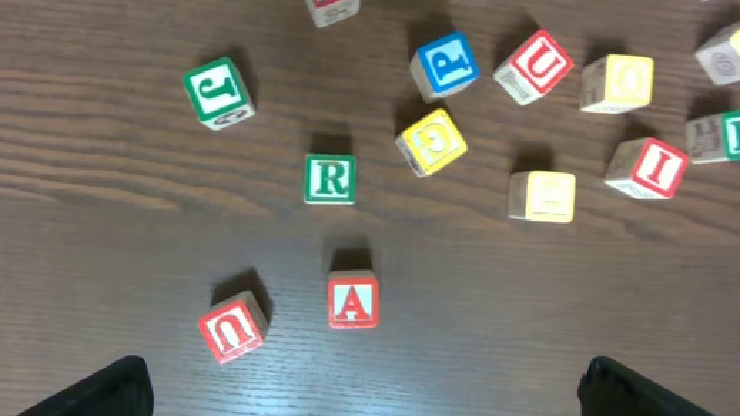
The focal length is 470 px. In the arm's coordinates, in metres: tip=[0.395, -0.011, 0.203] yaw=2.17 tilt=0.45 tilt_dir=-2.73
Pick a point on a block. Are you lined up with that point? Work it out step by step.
Block: pixel (538, 64)
Spot straight below the gripper: (332, 269)
Offset right in the image ≈ 0.122 m
Offset up in the image ≈ 0.127 m
Image right, in the arm's axes = (cos(yaw), sin(yaw)) = (cos(2.17), sin(2.17)) = (-0.564, 0.826)
Image up, in the arm's axes = (-sin(yaw), cos(yaw)) = (-0.826, -0.564)
Move = offset right × image right + offset up × image up = 0.122 × (-0.564, 0.826) + 0.127 × (-0.826, -0.564) = (-0.174, 0.029) m
New position = tip + move = (0.395, -0.011) + (-0.174, 0.029) = (0.221, 0.018) m
Distance to move = √((-0.174)² + 0.029²) = 0.176 m
Lined up (within 0.02 m)? 0.176 ≥ 0.02, so no
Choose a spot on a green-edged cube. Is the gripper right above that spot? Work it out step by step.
Green-edged cube: pixel (328, 190)
Spot straight below the gripper: (332, 269)
Offset right in the image ≈ -0.004 m
Offset up in the image ≈ 0.050 m
Image right, in the arm's axes = (cos(yaw), sin(yaw)) = (cos(2.17), sin(2.17)) = (-0.564, 0.826)
Image up, in the arm's axes = (-sin(yaw), cos(yaw)) = (-0.826, -0.564)
Move = offset right × image right + offset up × image up = -0.004 × (-0.564, 0.826) + 0.050 × (-0.826, -0.564) = (-0.039, -0.032) m
New position = tip + move = (0.395, -0.011) + (-0.039, -0.032) = (0.356, -0.043) m
Distance to move = √((-0.039)² + (-0.032)²) = 0.050 m
Lined up (within 0.02 m)? 0.050 ≥ 0.02, so no
